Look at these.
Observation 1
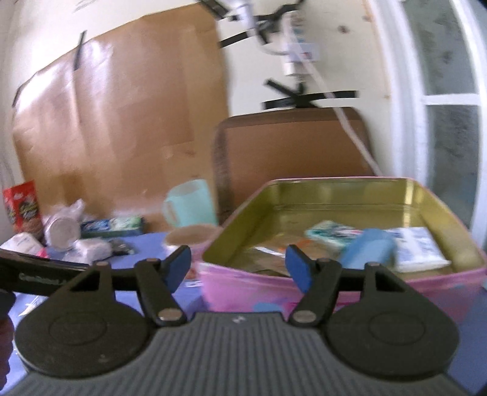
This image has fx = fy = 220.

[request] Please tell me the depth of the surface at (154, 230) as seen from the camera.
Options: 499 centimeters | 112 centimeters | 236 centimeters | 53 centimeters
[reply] 53 centimeters
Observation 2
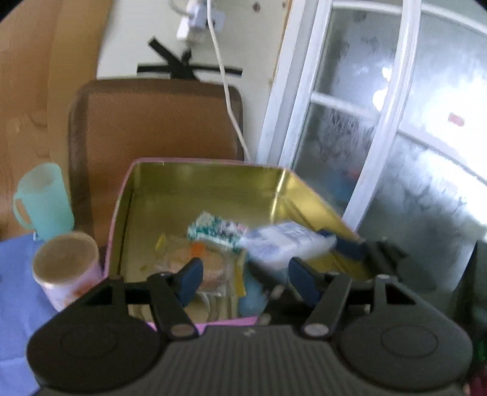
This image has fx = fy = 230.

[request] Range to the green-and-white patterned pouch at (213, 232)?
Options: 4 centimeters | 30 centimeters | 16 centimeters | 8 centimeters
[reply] 30 centimeters
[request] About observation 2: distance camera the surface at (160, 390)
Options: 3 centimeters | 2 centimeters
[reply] 3 centimeters
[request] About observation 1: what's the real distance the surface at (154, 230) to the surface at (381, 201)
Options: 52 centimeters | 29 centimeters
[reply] 52 centimeters
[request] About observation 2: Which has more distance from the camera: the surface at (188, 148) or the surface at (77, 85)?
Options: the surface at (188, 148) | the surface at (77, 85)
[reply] the surface at (188, 148)
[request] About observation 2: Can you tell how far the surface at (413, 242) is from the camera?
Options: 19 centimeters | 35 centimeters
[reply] 35 centimeters
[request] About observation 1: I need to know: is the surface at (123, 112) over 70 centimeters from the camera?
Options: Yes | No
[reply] No
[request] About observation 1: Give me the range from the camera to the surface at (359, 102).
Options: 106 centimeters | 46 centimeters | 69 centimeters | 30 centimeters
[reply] 46 centimeters
